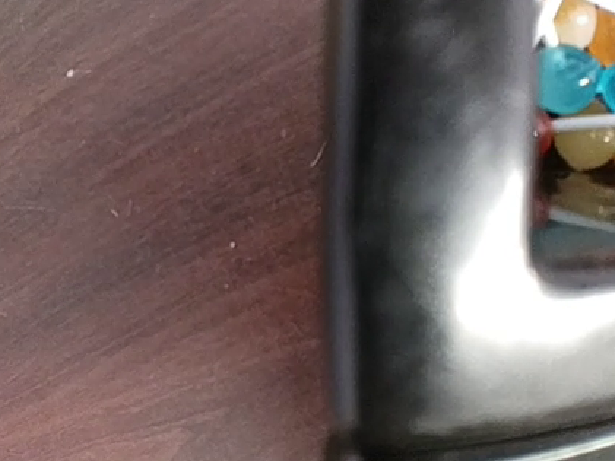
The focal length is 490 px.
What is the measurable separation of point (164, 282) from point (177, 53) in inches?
3.13

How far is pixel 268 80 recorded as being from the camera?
160 mm

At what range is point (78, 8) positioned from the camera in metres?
0.17

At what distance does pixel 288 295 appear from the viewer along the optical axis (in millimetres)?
163

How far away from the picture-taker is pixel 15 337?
0.568ft

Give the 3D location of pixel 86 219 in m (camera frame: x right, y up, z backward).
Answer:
(-0.081, 0.004, -0.168)

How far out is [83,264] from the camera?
0.17 m

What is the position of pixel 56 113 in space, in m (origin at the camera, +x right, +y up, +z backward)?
(-0.096, 0.043, -0.167)

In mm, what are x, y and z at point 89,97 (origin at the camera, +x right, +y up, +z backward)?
(-81, 48, -166)

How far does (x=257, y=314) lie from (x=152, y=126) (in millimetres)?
74

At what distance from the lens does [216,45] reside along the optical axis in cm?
16.1

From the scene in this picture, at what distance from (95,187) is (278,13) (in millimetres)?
88

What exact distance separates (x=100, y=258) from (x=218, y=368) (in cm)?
5.8

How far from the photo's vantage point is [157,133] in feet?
0.54

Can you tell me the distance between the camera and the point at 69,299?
0.17m

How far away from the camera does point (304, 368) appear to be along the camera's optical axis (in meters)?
0.16

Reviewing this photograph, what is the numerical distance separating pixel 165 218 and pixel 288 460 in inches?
3.79

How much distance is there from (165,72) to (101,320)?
0.09 metres
